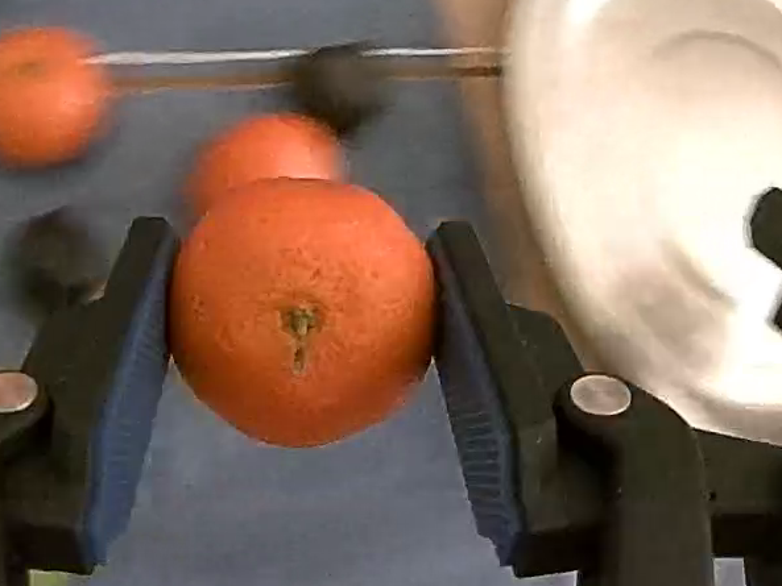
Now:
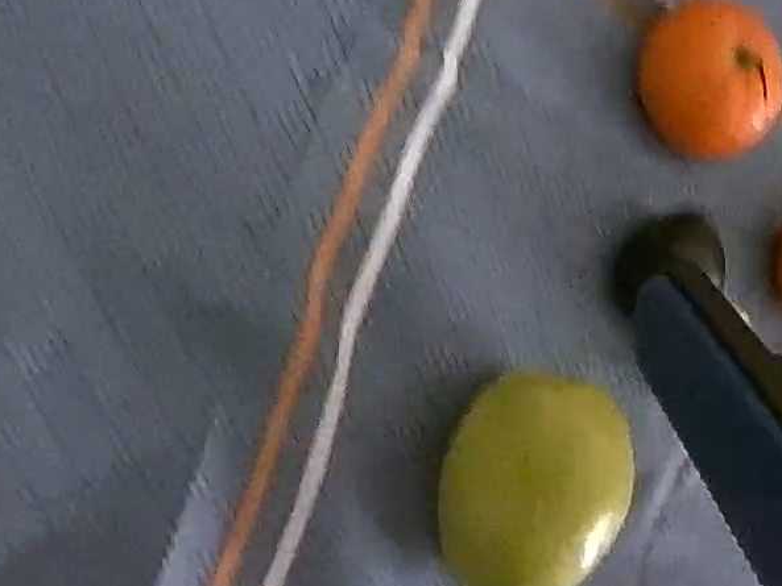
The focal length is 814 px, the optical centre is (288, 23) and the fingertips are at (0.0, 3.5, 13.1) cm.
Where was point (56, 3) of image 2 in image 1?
out of view
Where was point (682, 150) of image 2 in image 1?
[31, 169]
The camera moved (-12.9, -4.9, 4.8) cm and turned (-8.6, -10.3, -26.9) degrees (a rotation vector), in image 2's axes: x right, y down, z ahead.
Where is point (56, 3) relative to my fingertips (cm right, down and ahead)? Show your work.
Match in image 1: out of view, so can't triangulate
Depth ~ 16.0 cm
Right of the camera = (x - centre x) * depth / focal length = (56 - 288) * 16.0 / 814 = -4.6 cm
Down from the camera = (y - centre y) * depth / focal length = (3 - 23) * 16.0 / 814 = -0.4 cm
From the fingertips = (right, down, depth) - fingertips = (-4.6, -0.4, 16.0) - (0.0, 3.5, 13.1) = (-4.6, -3.9, 2.9) cm
Between the fingers? no
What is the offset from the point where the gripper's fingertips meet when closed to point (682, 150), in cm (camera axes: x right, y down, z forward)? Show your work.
Match in image 1: (31, 169)
Lens distortion: too large to triangulate
Depth ~ 17.7 cm
Right of the camera ~ 9.4 cm
Down from the camera ~ 3.1 cm
From the fingertips = (right, down, depth) - fingertips = (9.4, 3.1, 17.7) - (0.0, 3.5, 13.1) = (9.4, -0.4, 4.6) cm
Between the fingers? no
